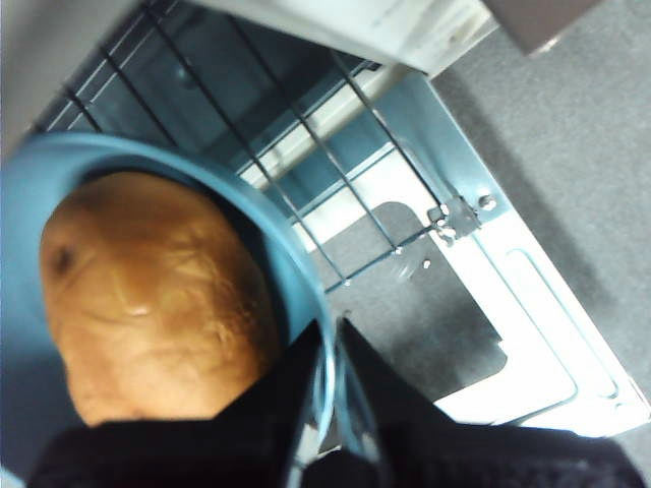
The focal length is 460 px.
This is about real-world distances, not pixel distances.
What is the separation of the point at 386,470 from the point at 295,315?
0.079 metres

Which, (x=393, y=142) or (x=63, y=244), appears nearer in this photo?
(x=63, y=244)

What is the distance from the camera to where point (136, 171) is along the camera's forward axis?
0.433 feet

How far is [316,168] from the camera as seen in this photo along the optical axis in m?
0.200

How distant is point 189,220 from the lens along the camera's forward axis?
0.123 meters

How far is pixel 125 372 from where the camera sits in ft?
0.367

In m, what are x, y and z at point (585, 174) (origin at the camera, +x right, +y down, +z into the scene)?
(0.111, -0.030, 0.204)

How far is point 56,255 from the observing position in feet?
0.385

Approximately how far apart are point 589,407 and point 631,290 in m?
0.060

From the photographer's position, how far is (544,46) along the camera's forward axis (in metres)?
0.073

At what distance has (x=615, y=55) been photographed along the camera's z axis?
188mm

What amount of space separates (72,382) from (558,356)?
0.568 ft

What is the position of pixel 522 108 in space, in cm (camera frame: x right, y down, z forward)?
(8.3, -5.9, 20.3)

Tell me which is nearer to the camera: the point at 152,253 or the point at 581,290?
the point at 152,253

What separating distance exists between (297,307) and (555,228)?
0.136 metres

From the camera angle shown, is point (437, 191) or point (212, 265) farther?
point (437, 191)

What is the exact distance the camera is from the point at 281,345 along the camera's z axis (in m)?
0.151
